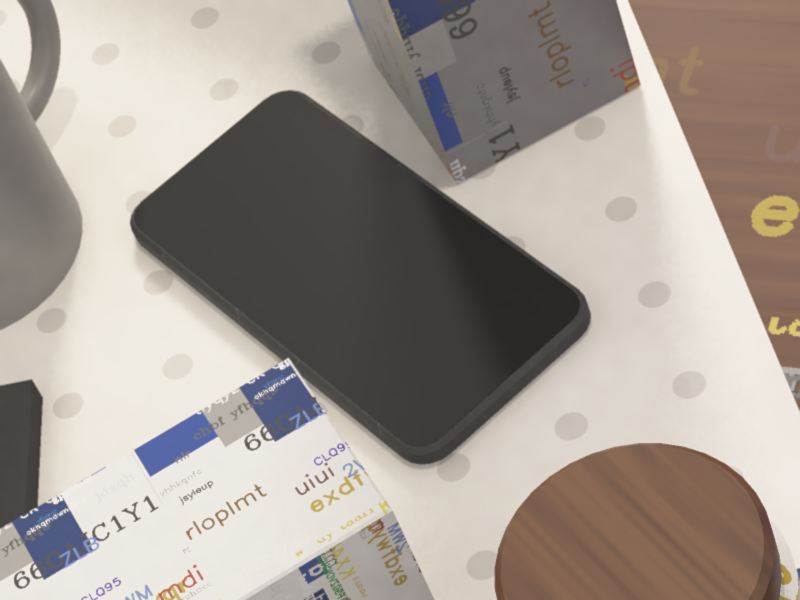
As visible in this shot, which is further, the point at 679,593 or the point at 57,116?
the point at 57,116

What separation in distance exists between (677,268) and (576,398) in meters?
0.054

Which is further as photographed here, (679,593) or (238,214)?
(238,214)

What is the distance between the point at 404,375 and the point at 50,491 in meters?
0.116

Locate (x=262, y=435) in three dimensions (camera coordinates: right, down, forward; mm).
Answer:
(-37, 37, 771)

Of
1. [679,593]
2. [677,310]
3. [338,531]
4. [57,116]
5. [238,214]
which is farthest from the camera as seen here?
[57,116]

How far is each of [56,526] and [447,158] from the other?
0.646ft

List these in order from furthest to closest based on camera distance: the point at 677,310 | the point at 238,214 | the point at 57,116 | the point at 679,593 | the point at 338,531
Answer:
the point at 57,116
the point at 238,214
the point at 677,310
the point at 338,531
the point at 679,593

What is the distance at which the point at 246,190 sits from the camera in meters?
0.919

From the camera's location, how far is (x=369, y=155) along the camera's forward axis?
0.914 meters

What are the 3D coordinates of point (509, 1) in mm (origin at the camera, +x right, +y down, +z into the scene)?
(33, -90, 864)

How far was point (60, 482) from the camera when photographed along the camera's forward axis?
2.871 ft

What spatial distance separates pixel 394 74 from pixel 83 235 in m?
0.116

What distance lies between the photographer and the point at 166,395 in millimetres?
886

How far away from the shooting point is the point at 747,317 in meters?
0.846

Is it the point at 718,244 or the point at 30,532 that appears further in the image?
the point at 718,244

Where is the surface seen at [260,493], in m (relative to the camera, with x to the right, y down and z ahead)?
(-0.037, 0.051, 0.760)

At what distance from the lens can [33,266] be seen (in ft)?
2.994

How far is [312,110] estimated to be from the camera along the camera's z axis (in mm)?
933

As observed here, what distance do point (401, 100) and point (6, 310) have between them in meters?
0.145

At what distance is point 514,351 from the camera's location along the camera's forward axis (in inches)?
33.47

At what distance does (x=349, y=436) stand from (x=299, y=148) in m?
0.114

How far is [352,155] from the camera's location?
91.6 cm
